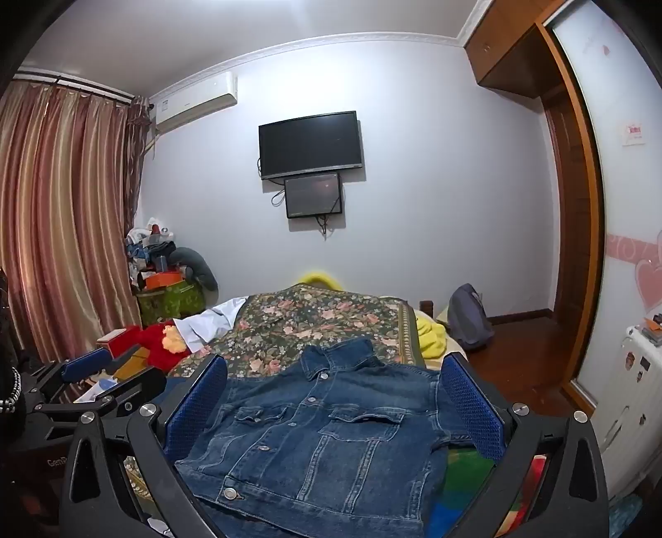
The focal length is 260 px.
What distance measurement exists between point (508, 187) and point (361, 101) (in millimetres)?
1338

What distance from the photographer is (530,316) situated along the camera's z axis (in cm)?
178.7

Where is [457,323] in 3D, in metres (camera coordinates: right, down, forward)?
(0.876, 0.312, 1.633)

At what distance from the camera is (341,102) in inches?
62.64

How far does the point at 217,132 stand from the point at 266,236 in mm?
1040

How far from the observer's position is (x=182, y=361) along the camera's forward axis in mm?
666

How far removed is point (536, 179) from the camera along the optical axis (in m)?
1.531

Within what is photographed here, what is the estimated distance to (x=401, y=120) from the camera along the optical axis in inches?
62.29

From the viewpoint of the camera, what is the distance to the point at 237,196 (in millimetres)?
1831

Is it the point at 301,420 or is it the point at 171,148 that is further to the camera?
the point at 171,148

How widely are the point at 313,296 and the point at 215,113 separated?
73.12 inches

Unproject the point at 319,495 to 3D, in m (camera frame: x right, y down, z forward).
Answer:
(-0.017, 0.254, 0.216)

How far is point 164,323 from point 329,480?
93.5 centimetres

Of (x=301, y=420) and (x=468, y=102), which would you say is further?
(x=468, y=102)

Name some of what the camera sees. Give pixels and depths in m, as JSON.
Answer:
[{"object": "yellow cloth", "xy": [430, 335], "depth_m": 0.749}]

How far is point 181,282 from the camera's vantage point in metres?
1.722

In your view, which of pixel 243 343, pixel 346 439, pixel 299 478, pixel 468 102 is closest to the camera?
pixel 299 478

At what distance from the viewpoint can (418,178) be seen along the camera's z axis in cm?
167.3
